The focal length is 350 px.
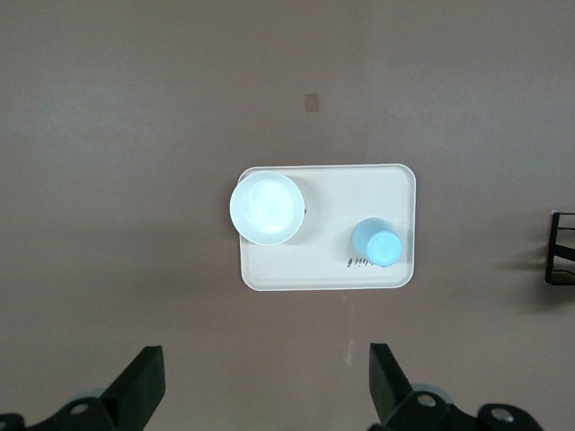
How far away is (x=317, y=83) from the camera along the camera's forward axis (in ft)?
1.904

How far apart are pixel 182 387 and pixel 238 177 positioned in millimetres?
413

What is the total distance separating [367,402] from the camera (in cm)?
66.0

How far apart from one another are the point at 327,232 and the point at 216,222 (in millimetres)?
195

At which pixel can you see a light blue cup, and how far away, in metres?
(377,242), 0.524 metres

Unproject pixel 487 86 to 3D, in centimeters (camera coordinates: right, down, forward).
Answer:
(33.0, -22.3, 57.8)

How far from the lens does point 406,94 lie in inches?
22.89

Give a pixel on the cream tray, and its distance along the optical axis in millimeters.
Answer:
(322, 274), 625 millimeters

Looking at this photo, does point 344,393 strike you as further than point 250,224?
Yes

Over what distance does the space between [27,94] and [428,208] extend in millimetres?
715

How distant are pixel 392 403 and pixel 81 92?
0.669 m

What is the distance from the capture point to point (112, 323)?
64.2 cm

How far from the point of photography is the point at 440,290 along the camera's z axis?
2.064 feet

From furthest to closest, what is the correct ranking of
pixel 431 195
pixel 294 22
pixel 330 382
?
pixel 330 382
pixel 431 195
pixel 294 22

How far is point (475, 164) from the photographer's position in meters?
0.597

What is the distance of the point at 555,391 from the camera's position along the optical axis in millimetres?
653

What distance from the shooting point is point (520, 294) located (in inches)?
24.75

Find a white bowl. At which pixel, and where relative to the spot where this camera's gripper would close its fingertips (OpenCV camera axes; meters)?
[266, 208], offset (-0.030, -0.080, 0.426)

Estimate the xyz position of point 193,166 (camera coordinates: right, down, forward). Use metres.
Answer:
(-0.167, -0.091, 0.601)

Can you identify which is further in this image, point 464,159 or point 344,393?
point 344,393
